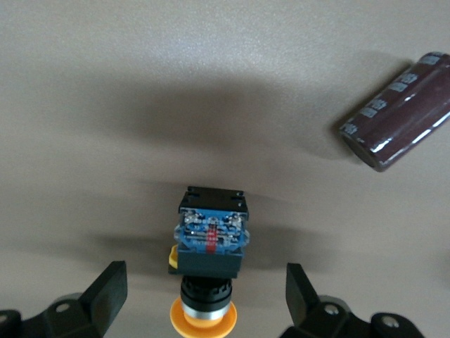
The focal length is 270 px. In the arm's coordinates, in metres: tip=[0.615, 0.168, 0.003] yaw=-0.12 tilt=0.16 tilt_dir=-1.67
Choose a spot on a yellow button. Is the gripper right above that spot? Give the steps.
Yellow button: at (209, 264)
Going straight down, the gripper lands at: (208, 269)
Offset right in the picture ≈ 0.002 m
Offset up in the picture ≈ 0.018 m
Picture right, in the arm's axes = (cos(yaw), sin(yaw)) = (cos(-0.12), sin(-0.12)) = (0.993, -0.120)
Picture up, in the arm's axes = (-sin(yaw), cos(yaw)) = (0.120, 0.993)
Move = offset right × picture right + offset up × picture up = 0.002 × (0.993, -0.120) + 0.018 × (0.120, 0.993) = (0.004, 0.018) m
Target = tip + move = (0.615, 0.168) + (0.004, 0.018) = (0.619, 0.186) m
Length of the move = √(0.004² + 0.018²) = 0.018 m
Lined up (within 0.02 m)? 0.018 < 0.02, so yes
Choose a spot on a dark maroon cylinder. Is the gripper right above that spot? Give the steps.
Dark maroon cylinder: at (396, 109)
Going straight down, the gripper lands at: (208, 269)
Offset right in the picture ≈ 0.088 m
Offset up in the picture ≈ 0.094 m
Picture right, in the arm's axes = (cos(yaw), sin(yaw)) = (cos(-0.12), sin(-0.12)) = (0.993, -0.120)
Picture up, in the arm's axes = (-sin(yaw), cos(yaw)) = (0.120, 0.993)
Move = offset right × picture right + offset up × picture up = 0.088 × (0.993, -0.120) + 0.094 × (0.120, 0.993) = (0.099, 0.083) m
Target = tip + move = (0.615, 0.168) + (0.099, 0.083) = (0.714, 0.251) m
Length of the move = √(0.099² + 0.083²) = 0.129 m
Lined up (within 0.02 m)? 0.129 ≥ 0.02, so no
